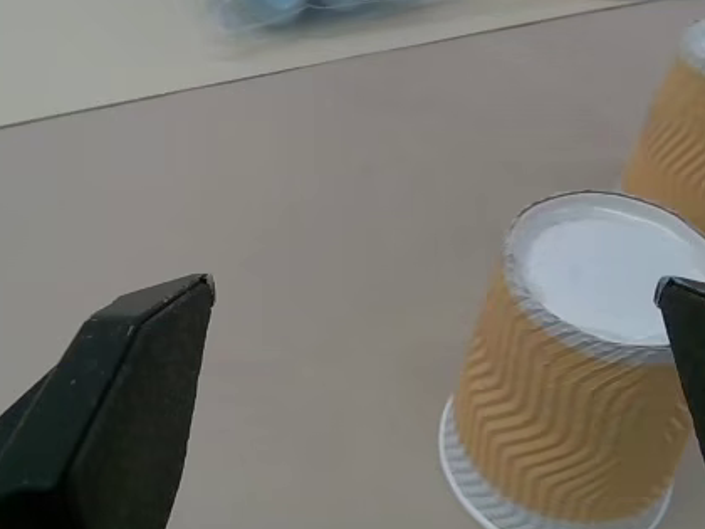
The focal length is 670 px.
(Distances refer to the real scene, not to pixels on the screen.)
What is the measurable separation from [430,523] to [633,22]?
1.238 feet

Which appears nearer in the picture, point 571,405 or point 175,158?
point 571,405

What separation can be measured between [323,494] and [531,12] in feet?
1.210

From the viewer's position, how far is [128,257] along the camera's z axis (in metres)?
0.281

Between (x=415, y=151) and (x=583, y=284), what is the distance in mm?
191

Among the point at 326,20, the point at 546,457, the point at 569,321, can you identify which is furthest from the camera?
the point at 326,20

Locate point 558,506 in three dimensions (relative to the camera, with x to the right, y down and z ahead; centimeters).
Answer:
(5.8, 6.9, 18.5)

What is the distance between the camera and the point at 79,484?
0.062 m

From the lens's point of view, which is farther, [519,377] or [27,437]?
[519,377]

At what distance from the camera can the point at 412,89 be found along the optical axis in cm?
37.9

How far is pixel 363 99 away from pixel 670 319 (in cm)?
29.7

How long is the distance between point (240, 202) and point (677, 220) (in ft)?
0.639

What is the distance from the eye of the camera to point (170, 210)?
0.303 m

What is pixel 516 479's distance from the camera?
7.40 inches

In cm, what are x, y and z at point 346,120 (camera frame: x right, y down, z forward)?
(-0.3, -7.8, 35.7)

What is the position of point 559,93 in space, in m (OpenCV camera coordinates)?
(0.118, -0.098, 0.372)

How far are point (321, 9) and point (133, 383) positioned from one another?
40.5cm

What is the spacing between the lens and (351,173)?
32.1 cm

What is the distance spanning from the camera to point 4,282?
272 mm

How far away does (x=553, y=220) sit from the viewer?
171 mm

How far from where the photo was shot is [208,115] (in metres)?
0.364

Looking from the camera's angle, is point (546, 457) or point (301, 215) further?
point (301, 215)

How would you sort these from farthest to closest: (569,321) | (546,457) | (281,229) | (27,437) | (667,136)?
(281,229) > (667,136) > (546,457) > (569,321) > (27,437)
